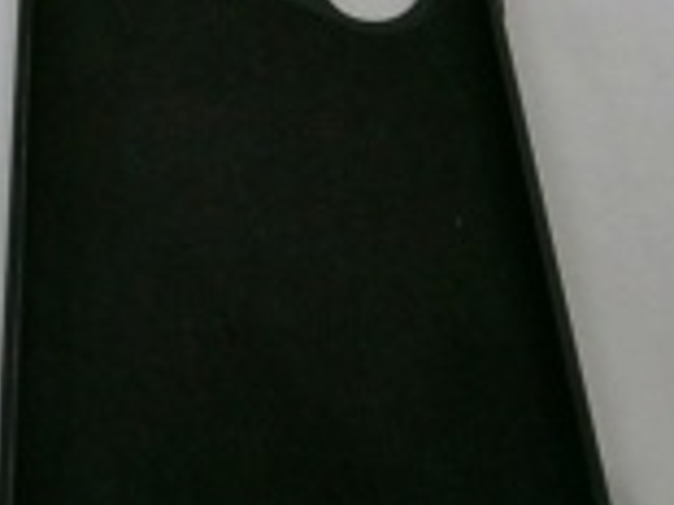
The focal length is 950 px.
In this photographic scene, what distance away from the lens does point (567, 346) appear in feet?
0.47

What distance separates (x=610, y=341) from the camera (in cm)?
14.5

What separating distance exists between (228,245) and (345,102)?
0.106ft

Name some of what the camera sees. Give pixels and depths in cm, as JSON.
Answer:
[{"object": "case", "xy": [280, 306], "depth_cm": 14.3}]

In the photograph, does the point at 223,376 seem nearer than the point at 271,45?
Yes

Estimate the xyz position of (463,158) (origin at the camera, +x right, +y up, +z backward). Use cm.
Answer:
(2.0, 1.5, -15.5)

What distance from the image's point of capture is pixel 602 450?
13.9 centimetres

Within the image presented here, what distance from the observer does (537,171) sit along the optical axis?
155mm

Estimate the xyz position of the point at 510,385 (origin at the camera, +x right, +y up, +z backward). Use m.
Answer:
(0.024, -0.019, -0.141)

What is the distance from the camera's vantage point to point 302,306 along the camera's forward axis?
0.469ft

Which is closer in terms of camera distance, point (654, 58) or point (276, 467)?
point (276, 467)

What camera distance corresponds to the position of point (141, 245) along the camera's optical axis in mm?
144

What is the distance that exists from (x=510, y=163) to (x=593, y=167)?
0.01 metres

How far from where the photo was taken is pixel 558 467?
13.8cm

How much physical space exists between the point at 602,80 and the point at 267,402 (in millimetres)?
79

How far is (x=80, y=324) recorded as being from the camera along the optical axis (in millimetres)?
138
